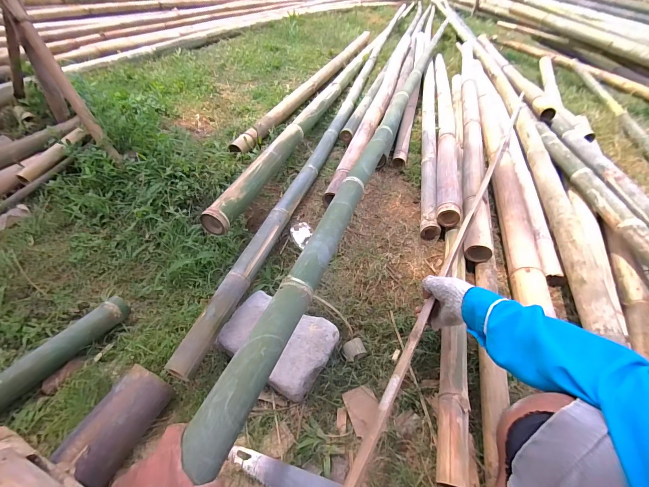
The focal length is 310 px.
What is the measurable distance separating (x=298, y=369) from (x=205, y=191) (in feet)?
2.36

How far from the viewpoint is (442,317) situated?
0.62 m

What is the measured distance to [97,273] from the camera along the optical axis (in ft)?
2.99

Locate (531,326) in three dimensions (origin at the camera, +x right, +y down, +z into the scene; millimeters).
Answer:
(256, 103, 379)

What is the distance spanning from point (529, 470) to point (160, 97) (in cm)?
178.4

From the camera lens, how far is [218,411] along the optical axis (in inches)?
15.23

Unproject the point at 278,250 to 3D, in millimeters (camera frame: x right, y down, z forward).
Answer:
(-145, 23, 971)

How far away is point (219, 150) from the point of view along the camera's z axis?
1224 millimetres

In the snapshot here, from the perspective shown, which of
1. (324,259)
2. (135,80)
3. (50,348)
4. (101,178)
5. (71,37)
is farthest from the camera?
(71,37)

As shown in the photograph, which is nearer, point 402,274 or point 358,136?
point 402,274

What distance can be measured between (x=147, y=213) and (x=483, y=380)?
1.08 m

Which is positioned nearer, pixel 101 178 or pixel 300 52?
pixel 101 178

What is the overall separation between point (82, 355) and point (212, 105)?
124.7cm

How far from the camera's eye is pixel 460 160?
1207 mm

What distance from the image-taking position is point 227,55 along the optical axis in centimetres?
204.2

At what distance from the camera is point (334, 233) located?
0.66 meters

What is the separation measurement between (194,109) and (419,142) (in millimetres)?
1082

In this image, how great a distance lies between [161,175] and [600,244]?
1486mm

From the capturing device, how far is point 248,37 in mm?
2417

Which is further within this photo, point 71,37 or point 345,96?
point 71,37

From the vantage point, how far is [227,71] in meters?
1.88

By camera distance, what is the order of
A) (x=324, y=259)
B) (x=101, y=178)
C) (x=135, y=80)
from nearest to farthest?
(x=324, y=259) < (x=101, y=178) < (x=135, y=80)

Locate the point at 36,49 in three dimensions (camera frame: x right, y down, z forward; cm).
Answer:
(-102.4, -69.1, 109.0)
